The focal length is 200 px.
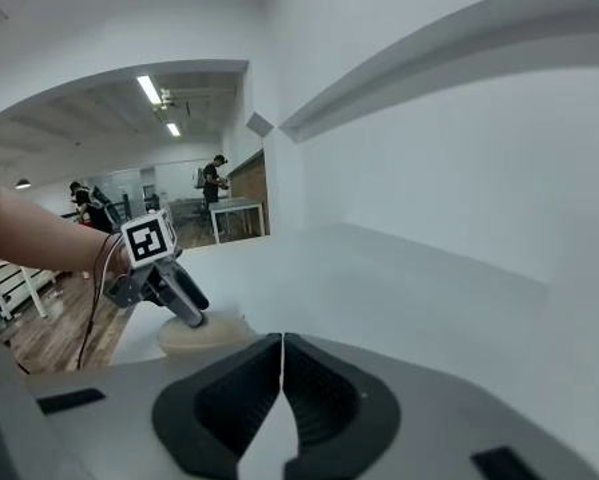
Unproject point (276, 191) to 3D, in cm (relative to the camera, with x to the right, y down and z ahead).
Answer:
(-19.7, -41.3, 168.7)

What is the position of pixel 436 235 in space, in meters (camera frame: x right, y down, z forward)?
(0.514, -0.013, 0.690)

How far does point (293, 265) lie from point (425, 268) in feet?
1.339

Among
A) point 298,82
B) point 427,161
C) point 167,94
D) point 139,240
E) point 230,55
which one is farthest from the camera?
point 167,94

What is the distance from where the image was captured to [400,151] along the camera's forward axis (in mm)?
760

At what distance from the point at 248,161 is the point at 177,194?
115.49 inches

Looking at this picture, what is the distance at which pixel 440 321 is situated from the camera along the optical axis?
344 mm

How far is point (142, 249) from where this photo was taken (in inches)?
9.09

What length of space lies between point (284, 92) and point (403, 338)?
158.9 cm

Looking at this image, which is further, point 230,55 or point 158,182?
point 158,182

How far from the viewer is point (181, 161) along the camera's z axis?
14.896ft

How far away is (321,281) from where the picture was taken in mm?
541

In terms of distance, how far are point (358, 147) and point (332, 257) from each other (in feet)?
2.060

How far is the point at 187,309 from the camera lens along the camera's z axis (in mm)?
256

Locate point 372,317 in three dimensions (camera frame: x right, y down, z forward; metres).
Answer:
(0.147, 0.155, 0.385)

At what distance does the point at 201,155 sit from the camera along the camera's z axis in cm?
472.2

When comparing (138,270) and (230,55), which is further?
(230,55)

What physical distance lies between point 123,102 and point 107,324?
442.3 centimetres

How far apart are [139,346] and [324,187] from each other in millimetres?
1284

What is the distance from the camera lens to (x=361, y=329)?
0.354 metres

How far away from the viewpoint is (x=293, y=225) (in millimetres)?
1723

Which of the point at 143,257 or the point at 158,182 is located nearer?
the point at 143,257

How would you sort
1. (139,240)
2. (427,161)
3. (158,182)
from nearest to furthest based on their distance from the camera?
(139,240) → (427,161) → (158,182)
